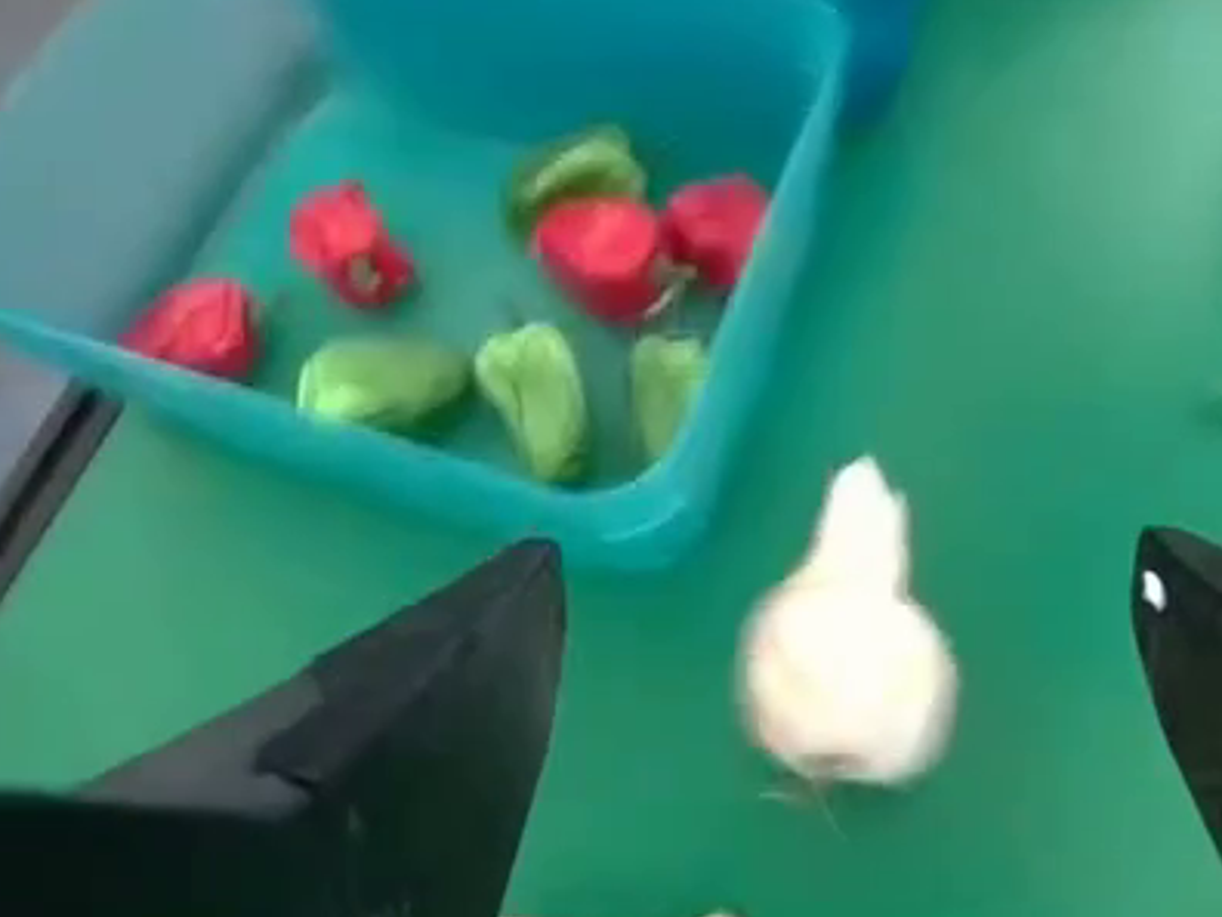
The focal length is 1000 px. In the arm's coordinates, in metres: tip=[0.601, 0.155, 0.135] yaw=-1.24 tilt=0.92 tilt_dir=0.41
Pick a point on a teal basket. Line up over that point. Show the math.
Teal basket: at (307, 47)
Where the gripper would land: (841, 801)
Error right in the image: about -0.145 m
Error up in the image: about 0.201 m
Image right, in the arm's axes = (cos(yaw), sin(yaw)) = (cos(-1.24), sin(-1.24)) = (0.325, -0.946)
Image up, in the arm's axes = (-sin(yaw), cos(yaw)) = (0.946, 0.325)
Move = error right * image right + error up * image up = -0.145 * (0.325, -0.946) + 0.201 * (0.946, 0.325) = (0.143, 0.202) m
Target = tip + move = (0.601, 0.155) + (0.143, 0.202) = (0.744, 0.357) m
Distance to move = sqrt(0.143^2 + 0.202^2) = 0.247 m
Lined up before moving (within 0.02 m)? 0.247 >= 0.02, so no
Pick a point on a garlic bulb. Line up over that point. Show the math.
Garlic bulb: at (847, 662)
Where the gripper would land: (841, 801)
Error right in the image: about 0.002 m
Error up in the image: about 0.024 m
Image right, in the arm's axes = (cos(yaw), sin(yaw)) = (cos(-1.24), sin(-1.24)) = (0.325, -0.946)
Image up, in the arm's axes = (-sin(yaw), cos(yaw)) = (0.946, 0.325)
Move = error right * image right + error up * image up = 0.002 * (0.325, -0.946) + 0.024 * (0.946, 0.325) = (0.023, 0.006) m
Target = tip + move = (0.601, 0.155) + (0.023, 0.006) = (0.624, 0.161) m
Distance to move = sqrt(0.023^2 + 0.006^2) = 0.024 m
Lined up before moving (within 0.02 m)? 0.024 >= 0.02, so no
